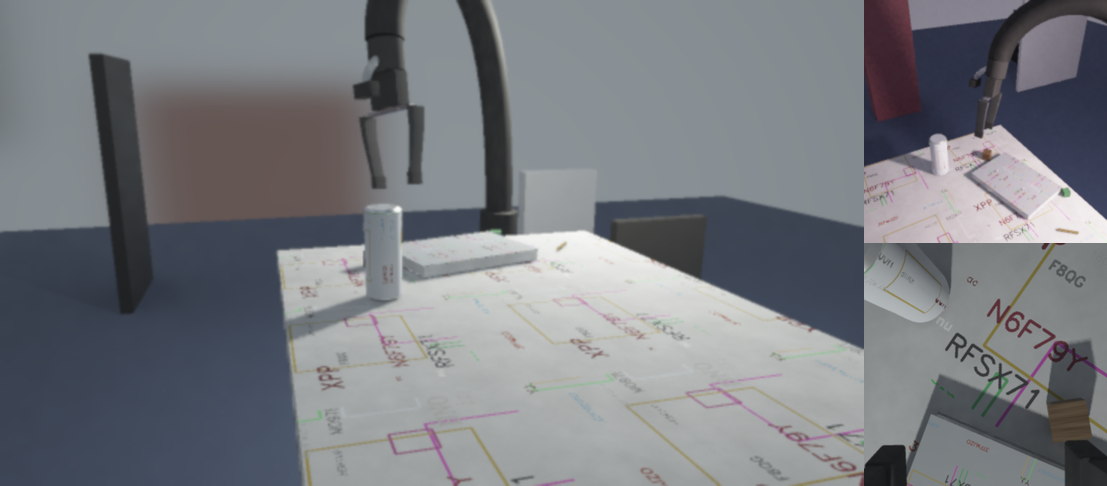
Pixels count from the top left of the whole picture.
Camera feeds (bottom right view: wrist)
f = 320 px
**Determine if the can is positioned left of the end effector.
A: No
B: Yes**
B

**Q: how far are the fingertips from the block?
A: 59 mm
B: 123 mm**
B

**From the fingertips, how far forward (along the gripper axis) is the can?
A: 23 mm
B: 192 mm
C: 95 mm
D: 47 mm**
D

